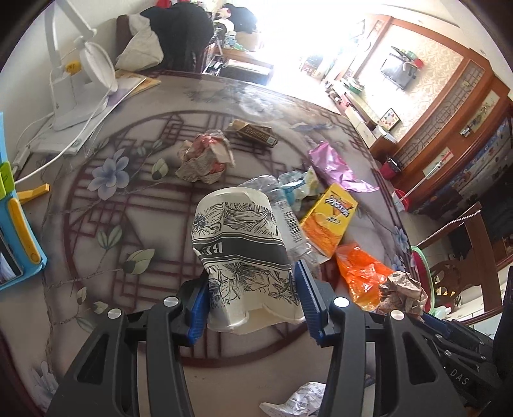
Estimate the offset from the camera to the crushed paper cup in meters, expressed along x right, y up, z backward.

(-0.008, -0.019, -0.100)

